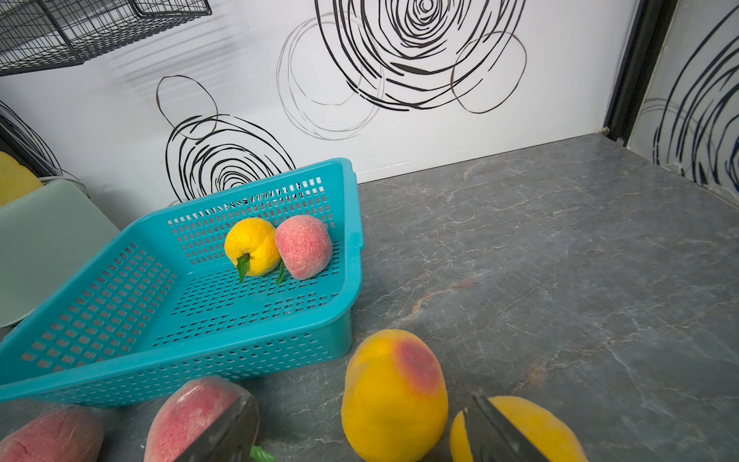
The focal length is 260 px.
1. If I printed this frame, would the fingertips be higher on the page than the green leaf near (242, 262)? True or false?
False.
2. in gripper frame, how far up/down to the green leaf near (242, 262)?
Down 10.3cm.
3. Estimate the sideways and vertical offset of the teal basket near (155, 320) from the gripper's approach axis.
Left 29.3cm / down 17.9cm.
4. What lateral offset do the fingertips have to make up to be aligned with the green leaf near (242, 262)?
Left 16.3cm.
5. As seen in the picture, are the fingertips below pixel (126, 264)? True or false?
True.
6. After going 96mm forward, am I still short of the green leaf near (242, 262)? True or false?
True.
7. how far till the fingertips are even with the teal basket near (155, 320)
20.7cm.
